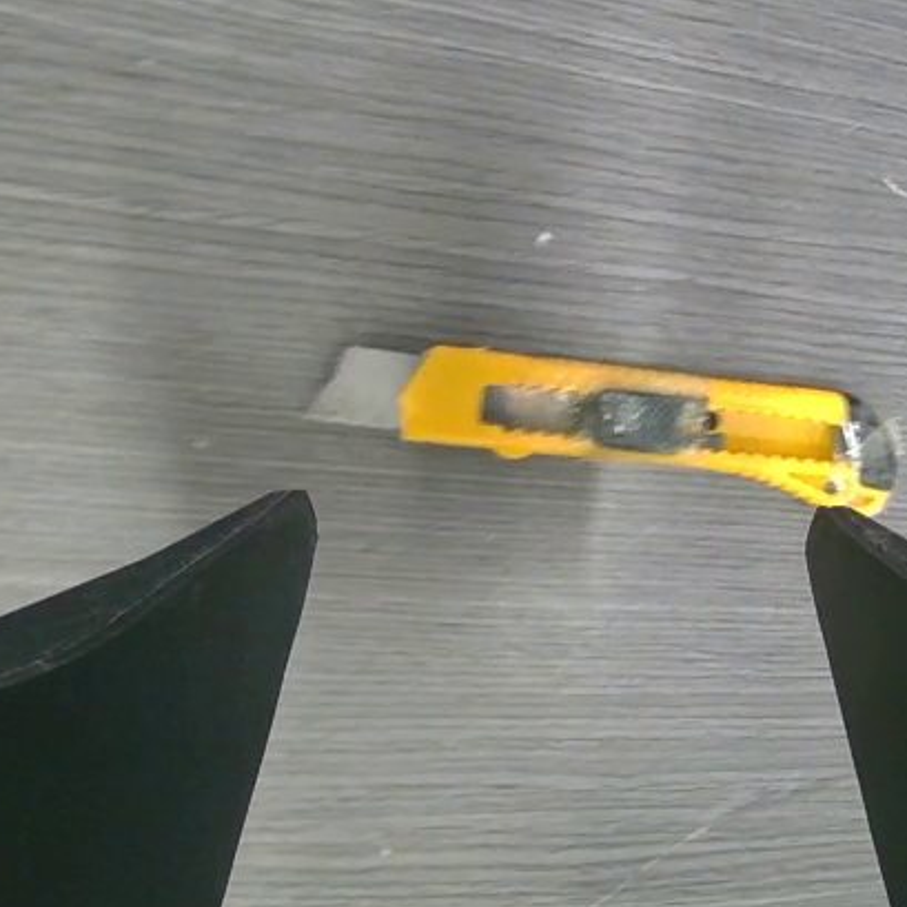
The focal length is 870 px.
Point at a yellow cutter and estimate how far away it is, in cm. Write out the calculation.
Pixel: (812, 442)
Opposite edges: (338, 372), (896, 459)
Apparent span = √((896 - 338)² + (459 - 372)²) = 565 px
Actual span ≈ 14.4 cm
Depth = focal length · actual span / apparent span = 870 · 14.4 / 565 = 22.2 cm
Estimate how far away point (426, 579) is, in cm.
21.2
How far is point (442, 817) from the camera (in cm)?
22.1
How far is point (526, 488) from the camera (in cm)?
21.6
